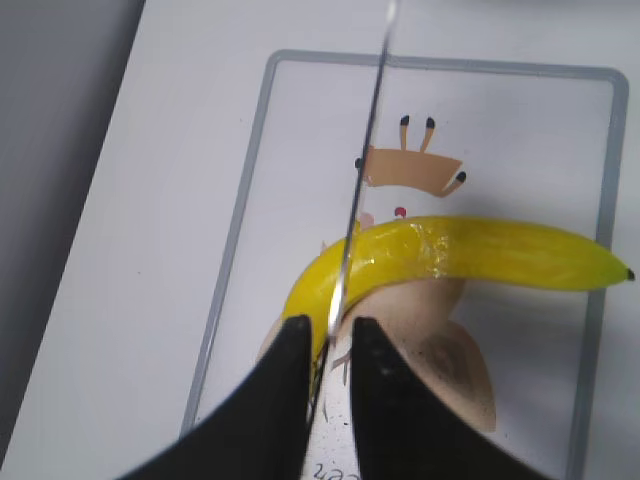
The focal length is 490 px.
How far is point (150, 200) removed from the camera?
0.35m

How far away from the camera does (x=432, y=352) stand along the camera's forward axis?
0.28 m

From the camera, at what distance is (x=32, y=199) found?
1.167 ft

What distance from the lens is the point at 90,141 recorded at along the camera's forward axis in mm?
390

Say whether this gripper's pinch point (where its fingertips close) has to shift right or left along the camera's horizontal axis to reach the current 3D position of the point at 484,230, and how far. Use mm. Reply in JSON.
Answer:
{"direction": "right", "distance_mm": 80}

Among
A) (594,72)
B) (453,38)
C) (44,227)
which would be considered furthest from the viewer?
(44,227)

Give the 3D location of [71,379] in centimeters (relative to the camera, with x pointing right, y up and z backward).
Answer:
(-17.4, -10.7, -34.2)

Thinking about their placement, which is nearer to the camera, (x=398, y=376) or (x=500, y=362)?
(x=398, y=376)

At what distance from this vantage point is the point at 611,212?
0.877ft

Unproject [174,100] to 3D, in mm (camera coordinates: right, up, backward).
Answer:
(-107, 90, -355)

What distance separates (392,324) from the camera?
0.935 feet

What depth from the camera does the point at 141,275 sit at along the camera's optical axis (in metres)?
0.34

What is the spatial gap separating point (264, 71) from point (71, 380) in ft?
0.82

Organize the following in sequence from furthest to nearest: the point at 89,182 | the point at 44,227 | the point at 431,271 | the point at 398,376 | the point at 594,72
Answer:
the point at 89,182
the point at 44,227
the point at 594,72
the point at 431,271
the point at 398,376

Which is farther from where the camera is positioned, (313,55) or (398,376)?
(313,55)

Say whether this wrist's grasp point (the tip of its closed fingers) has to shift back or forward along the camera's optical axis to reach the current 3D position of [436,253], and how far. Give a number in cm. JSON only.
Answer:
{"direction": "forward", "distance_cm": 13.2}

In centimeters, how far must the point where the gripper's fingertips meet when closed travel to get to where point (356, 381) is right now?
1.3

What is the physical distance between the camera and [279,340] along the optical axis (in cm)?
10.4

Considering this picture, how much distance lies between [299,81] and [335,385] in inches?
7.65

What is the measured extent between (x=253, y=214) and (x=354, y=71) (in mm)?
113

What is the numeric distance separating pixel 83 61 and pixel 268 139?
0.16 m

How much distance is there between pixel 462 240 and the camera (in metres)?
0.25

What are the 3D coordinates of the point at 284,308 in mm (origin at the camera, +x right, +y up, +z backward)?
(-22, -47, -279)

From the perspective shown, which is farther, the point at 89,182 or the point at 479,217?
the point at 89,182

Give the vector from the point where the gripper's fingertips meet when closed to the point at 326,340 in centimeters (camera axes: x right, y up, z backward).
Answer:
(0.0, -3.5, -16.8)

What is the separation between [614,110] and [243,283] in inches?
9.40

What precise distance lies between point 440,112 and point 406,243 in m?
0.09
